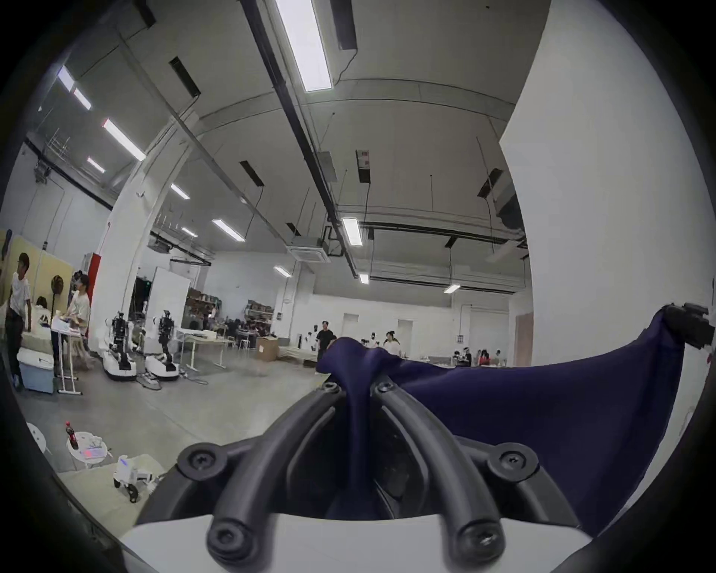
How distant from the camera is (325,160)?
15.348ft

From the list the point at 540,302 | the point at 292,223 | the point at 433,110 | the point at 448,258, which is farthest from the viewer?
the point at 448,258

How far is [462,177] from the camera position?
447.8 centimetres

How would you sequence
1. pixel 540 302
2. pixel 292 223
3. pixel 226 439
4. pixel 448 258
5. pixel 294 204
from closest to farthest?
pixel 540 302
pixel 226 439
pixel 294 204
pixel 292 223
pixel 448 258

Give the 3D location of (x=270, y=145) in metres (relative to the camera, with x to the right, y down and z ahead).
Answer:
(-2.142, -3.452, 4.123)

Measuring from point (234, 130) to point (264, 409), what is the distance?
230.63 inches

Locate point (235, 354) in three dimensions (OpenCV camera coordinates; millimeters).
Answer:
(-4343, 2378, 6440)

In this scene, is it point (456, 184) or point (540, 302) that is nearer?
point (540, 302)

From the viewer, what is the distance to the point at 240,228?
8.37 meters

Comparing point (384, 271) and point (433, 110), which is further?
point (384, 271)

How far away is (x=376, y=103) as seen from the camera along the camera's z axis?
2.95m

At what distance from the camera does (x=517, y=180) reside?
114.2cm

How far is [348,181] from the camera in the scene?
211.48 inches

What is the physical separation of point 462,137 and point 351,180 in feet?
10.16

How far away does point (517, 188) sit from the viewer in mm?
1162

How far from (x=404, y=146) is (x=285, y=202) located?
4375 millimetres

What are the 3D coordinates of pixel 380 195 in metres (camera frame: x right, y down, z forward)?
(0.658, -2.674, 5.783)

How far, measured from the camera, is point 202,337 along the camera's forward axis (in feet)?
12.73

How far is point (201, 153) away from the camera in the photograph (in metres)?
2.90

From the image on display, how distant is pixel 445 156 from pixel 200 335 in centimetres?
694.1

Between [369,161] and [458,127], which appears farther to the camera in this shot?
[369,161]

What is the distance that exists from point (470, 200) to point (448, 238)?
2.60 metres

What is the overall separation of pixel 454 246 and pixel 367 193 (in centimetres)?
456.6
